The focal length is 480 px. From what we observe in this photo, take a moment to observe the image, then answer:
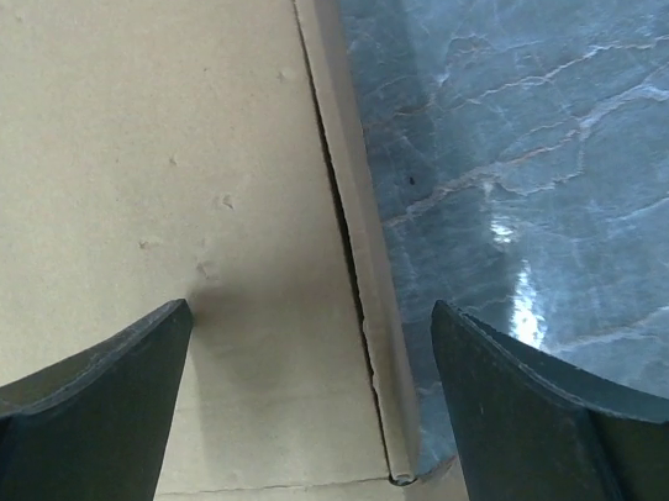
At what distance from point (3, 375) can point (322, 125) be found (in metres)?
0.142

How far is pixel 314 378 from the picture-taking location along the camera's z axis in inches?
5.54

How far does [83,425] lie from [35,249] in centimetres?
10.3

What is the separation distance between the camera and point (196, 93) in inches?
5.63

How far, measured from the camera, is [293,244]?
5.48 inches

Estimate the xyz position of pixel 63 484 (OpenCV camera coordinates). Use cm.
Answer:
(-4.2, 3.7, 7.4)

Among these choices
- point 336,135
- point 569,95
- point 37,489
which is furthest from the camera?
point 569,95

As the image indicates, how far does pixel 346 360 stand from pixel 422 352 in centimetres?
6.5

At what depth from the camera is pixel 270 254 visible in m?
0.141

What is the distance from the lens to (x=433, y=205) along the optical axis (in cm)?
19.0

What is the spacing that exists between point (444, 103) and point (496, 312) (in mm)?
83

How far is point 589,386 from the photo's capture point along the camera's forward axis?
0.083m

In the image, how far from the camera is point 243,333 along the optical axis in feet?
0.475

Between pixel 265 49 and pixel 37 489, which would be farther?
pixel 265 49

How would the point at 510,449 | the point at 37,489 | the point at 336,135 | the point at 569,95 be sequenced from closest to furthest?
the point at 37,489 < the point at 510,449 < the point at 336,135 < the point at 569,95

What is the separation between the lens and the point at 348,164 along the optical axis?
0.136 meters

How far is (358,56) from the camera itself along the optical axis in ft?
0.631

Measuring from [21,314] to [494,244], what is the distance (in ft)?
0.566

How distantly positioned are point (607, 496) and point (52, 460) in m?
0.078

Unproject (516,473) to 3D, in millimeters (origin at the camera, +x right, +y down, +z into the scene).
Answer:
(33, 41, 90)

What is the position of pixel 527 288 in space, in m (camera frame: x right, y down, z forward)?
(0.073, 0.014, 0.184)

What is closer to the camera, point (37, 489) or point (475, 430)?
point (37, 489)

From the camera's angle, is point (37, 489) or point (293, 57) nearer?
point (37, 489)
